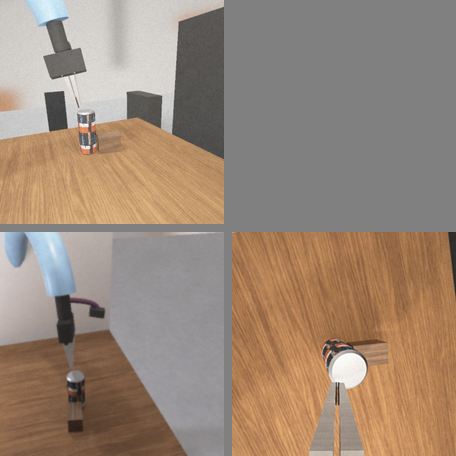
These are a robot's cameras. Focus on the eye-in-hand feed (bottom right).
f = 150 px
Work out how far the block seen at 372,351 is from the surface at 424,423.
A) 0.12 meters
B) 0.19 meters
C) 0.08 meters
D) 0.29 meters
D) 0.29 meters
Is the surface at 424,423 less than 0.7 meters from the camera?
A) Yes
B) No
A) Yes
Tell me the distance from the viewpoint to the block seen at 372,351.
A) 0.18 meters
B) 0.28 meters
B) 0.28 meters
